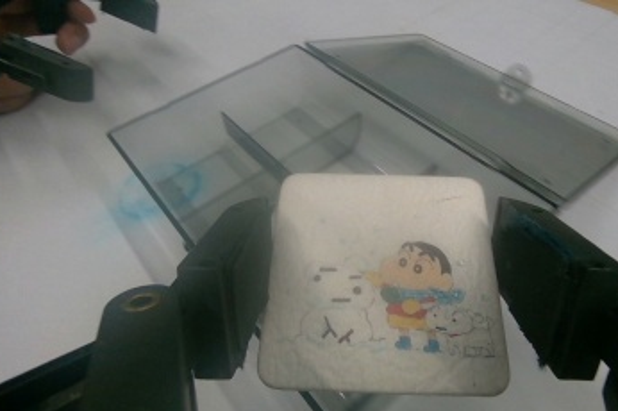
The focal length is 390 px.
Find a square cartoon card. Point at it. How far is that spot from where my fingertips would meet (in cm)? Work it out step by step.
Where the fingertips would meet: pixel (381, 236), depth: about 11.2 cm
Square cartoon card: pixel (381, 326), depth: about 8.5 cm
Ahead = object depth - fingertip depth = 8.5 - 11.2 = -2.7 cm
Right of the fingertips: about -0.2 cm
Down from the fingertips: about 1.8 cm
Distance = sqrt(ahead^2 + right^2 + down^2) = sqrt((-2.7)^2 + (-0.2)^2 + 1.8^2) = 3.3 cm
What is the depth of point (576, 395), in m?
0.157
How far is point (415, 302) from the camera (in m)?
0.087
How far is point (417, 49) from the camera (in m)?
0.317
